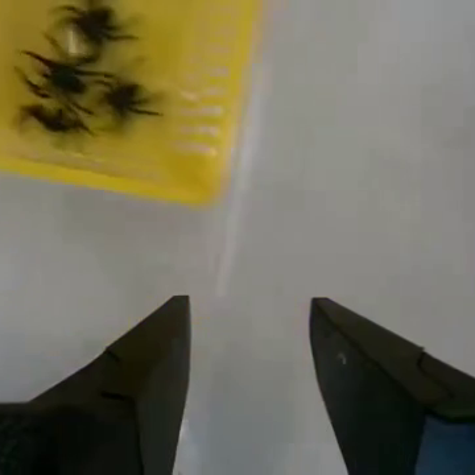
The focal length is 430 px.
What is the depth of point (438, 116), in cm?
22.6
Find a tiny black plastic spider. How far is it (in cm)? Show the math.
Position in the image: (58, 120)
Edges: (20, 113), (86, 126)
Size in pixels = √((86 - 20)² + (126 - 113)²) = 67 px
Real size ≈ 2.5 cm
Depth = focal length · real size / size in pixels = 430 · 2.5 / 67 = 16.0 cm
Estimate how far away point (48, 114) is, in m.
0.169
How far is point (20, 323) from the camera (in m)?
0.195
